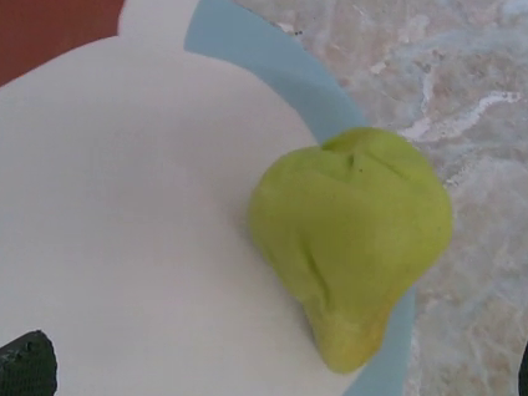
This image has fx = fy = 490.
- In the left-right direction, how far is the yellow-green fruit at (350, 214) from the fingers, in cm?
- Right by 2.0 centimeters.
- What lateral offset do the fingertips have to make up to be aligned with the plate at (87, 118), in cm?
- Left by 8.1 centimeters.
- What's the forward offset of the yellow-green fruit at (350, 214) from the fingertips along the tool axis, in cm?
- 6.4 centimeters.
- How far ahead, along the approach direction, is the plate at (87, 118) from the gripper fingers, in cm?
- 11.9 centimeters.
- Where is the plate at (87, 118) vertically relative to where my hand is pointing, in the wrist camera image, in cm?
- Up by 0.7 centimeters.
